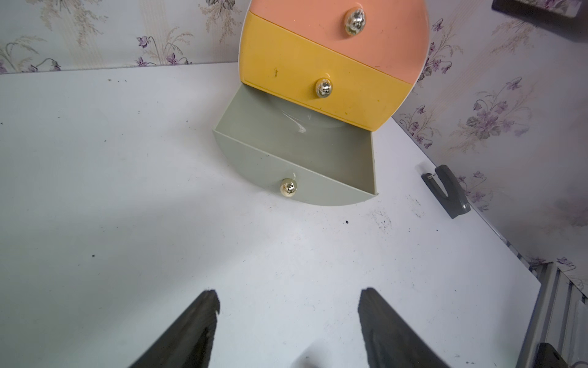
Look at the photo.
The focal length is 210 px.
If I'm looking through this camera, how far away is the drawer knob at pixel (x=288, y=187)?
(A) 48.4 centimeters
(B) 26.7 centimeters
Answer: B
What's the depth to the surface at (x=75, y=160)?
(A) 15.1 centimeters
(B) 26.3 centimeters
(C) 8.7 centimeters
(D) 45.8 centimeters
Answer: B
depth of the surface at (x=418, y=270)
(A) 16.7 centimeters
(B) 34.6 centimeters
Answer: B
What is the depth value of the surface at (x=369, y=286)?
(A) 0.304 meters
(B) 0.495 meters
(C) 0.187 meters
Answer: A
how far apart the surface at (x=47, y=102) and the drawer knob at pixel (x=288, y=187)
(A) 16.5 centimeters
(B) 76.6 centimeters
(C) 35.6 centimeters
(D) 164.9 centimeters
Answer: C
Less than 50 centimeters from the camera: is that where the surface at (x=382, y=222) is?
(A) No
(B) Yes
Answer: B
